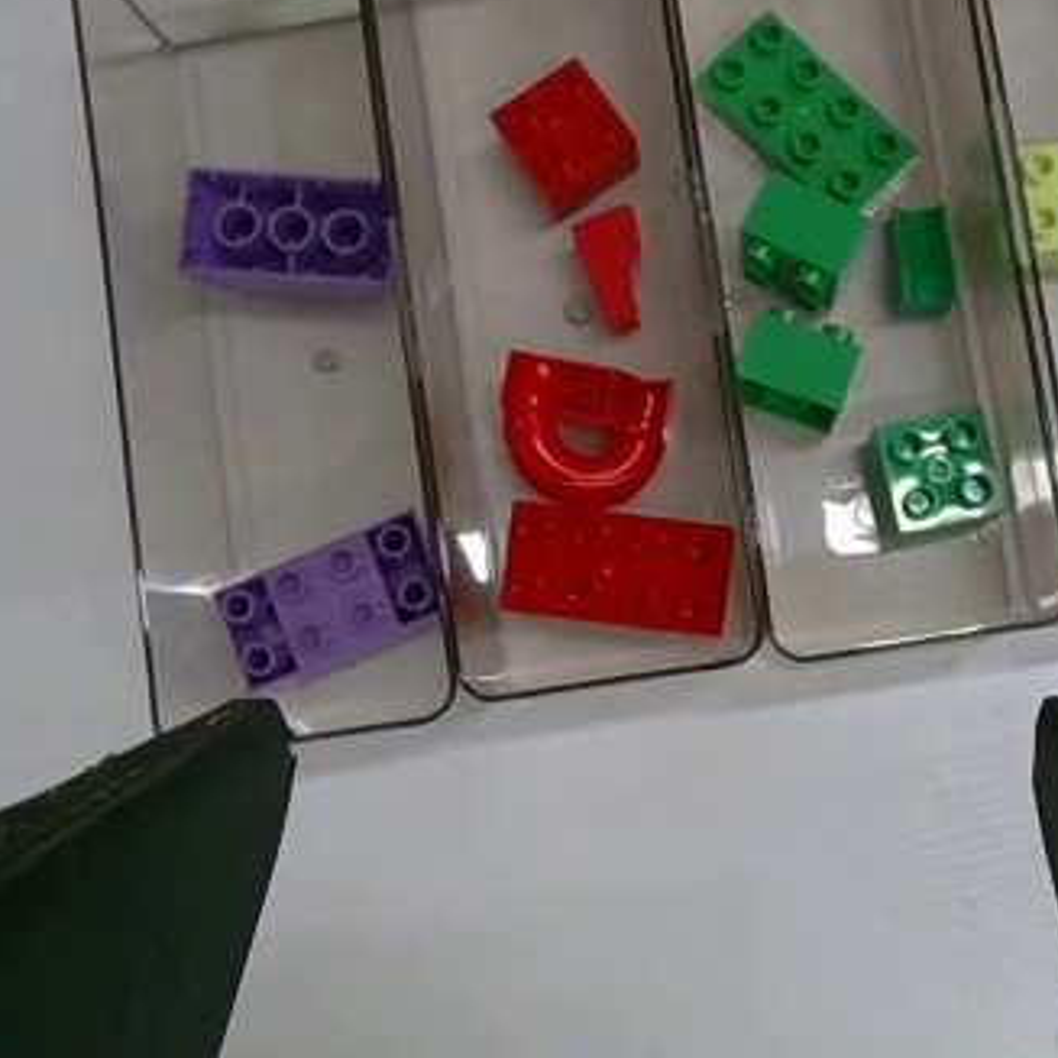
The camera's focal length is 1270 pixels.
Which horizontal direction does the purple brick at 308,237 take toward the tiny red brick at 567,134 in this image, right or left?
right
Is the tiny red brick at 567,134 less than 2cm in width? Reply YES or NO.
NO
